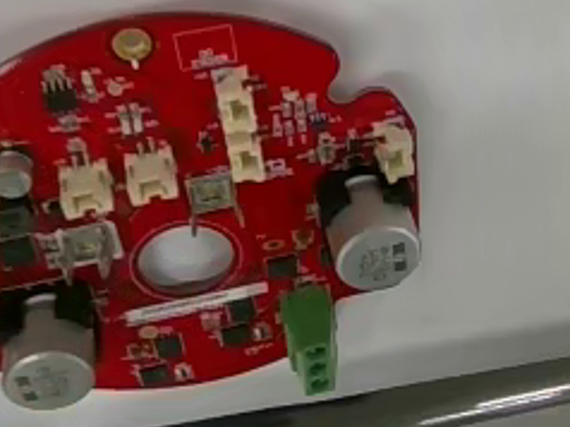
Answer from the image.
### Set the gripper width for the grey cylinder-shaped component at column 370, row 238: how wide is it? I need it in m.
Approx. 0.015 m.

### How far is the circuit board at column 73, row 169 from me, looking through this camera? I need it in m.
Approx. 0.158 m.

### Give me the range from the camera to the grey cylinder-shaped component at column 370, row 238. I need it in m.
Approx. 0.163 m.

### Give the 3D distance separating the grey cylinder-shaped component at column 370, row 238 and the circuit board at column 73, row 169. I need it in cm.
Approx. 5.2 cm.

